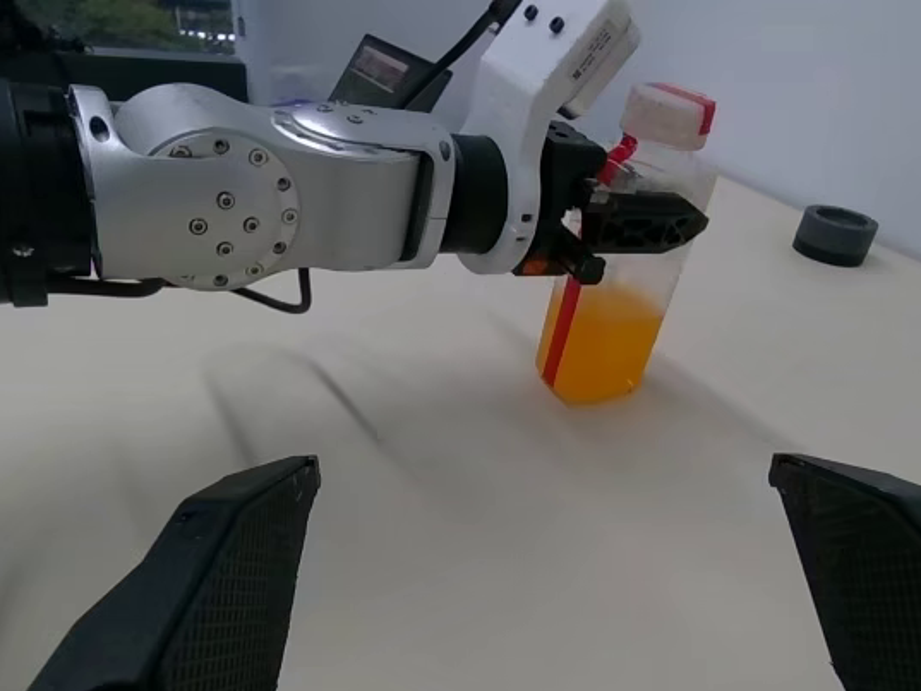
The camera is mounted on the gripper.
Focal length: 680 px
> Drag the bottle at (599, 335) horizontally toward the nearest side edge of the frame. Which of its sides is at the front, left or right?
Right.
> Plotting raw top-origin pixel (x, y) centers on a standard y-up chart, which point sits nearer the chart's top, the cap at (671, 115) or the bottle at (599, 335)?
The bottle.
